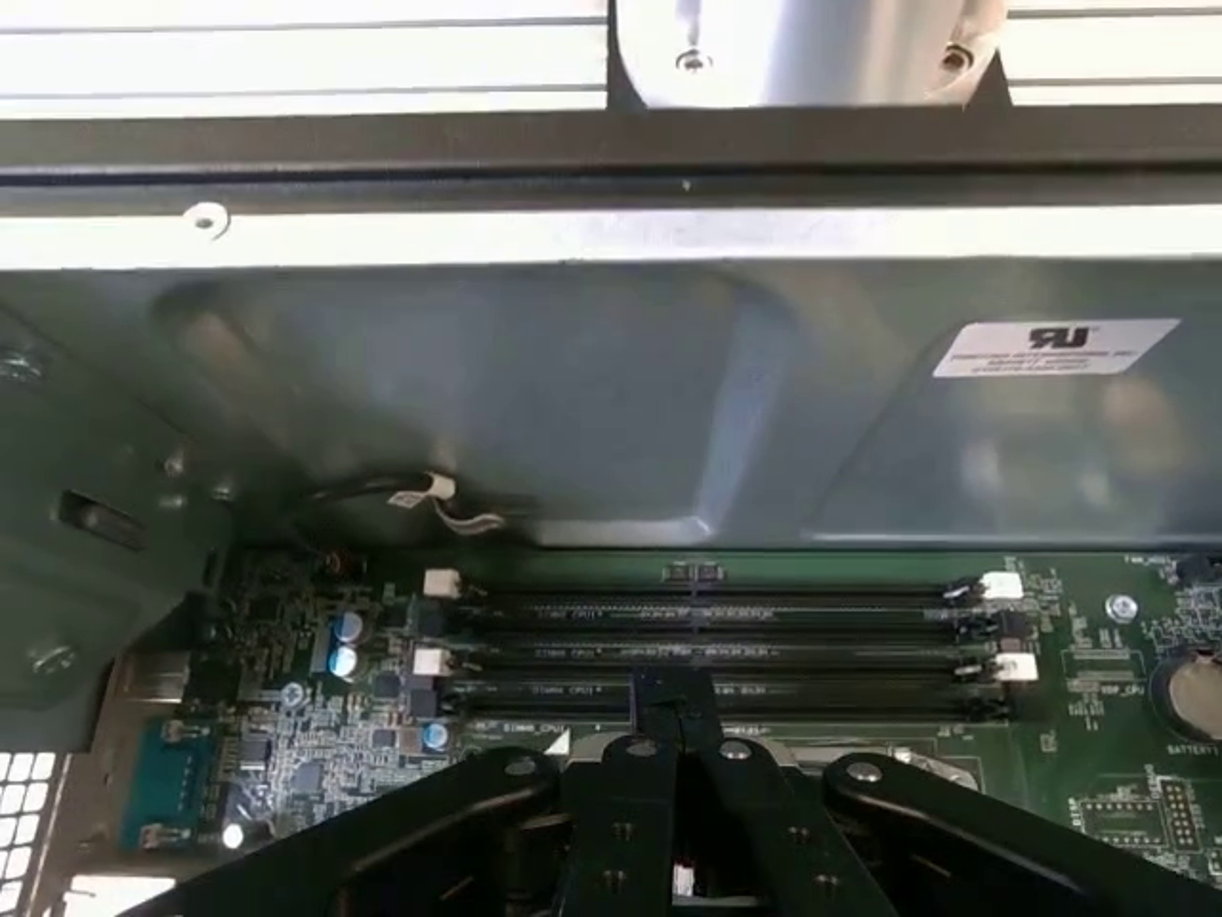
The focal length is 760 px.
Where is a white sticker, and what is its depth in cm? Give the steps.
Location: (990, 348)
Edges: (949, 350), (1151, 345)
Apparent span = √((1151 − 949)² + (350 − 345)²) = 202 px
Real span ≈ 3.0 cm
Depth = focal length × real span / apparent span = 760 × 3.0 / 202 = 11.3 cm
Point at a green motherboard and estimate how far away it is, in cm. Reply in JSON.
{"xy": [287, 744], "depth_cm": 20.0}
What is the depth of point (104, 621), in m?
0.149
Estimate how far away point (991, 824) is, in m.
0.093
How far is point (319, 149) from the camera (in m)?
0.078
